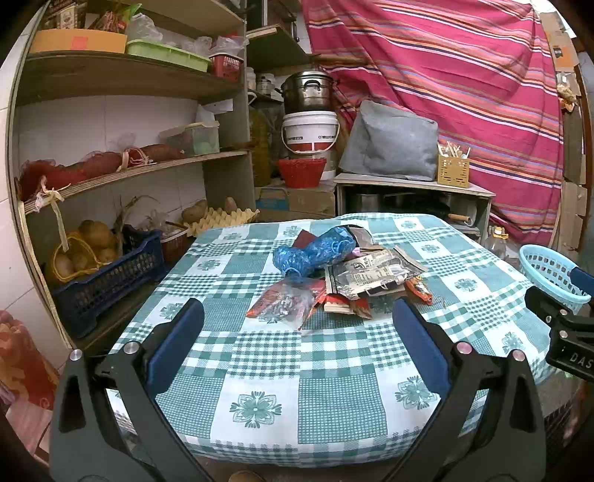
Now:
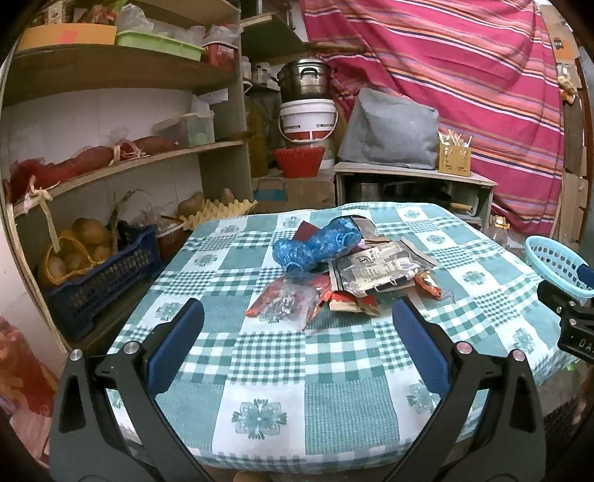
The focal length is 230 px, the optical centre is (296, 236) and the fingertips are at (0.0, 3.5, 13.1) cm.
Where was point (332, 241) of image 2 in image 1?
[327, 248]
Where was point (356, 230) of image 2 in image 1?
[351, 238]
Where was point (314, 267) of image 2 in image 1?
[311, 273]
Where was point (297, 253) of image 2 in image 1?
[295, 259]
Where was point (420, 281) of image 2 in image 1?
[411, 287]
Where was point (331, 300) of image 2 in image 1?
[326, 302]
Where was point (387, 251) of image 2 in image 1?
[380, 258]
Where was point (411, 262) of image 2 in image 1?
[402, 268]
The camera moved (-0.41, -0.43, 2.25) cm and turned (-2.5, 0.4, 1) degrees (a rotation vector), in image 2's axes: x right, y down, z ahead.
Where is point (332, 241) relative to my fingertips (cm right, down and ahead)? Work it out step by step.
Same point in image 1: (327, 248)
Lens distortion: small
Without the rotation = (327, 248) rotated by (2.5, -0.4, -1) degrees = (325, 237)
Parallax in x = 325 - 332 = -7 px, too small to triangulate
Depth ≈ 27.4 cm
Right of the camera = (x - centre x) · depth / focal length = (332 - 296) · 27.4 / 230 = 4.3 cm
Down from the camera = (y - centre y) · depth / focal length = (241 - 236) · 27.4 / 230 = 0.6 cm
From the fingertips = (right, down, depth) - fingertips = (4.3, 0.6, 27.4) - (0.0, 3.5, 13.1) = (4.3, -2.9, 14.3) cm
If I closed now, would that point be between the fingertips? no
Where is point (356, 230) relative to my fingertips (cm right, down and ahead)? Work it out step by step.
Same point in image 1: (351, 238)
Lens distortion: small
Without the rotation = (351, 238) rotated by (2.5, -0.4, -1) degrees = (349, 227)
Parallax in x = 349 - 356 = -7 px, too small to triangulate
Depth ≈ 27.2 cm
Right of the camera ≈ 7.2 cm
Down from the camera ≈ -0.6 cm
From the fingertips = (right, down, depth) - fingertips = (7.2, -0.6, 27.2) - (0.0, 3.5, 13.1) = (7.2, -4.1, 14.1) cm
If I closed now, would that point be between the fingertips? no
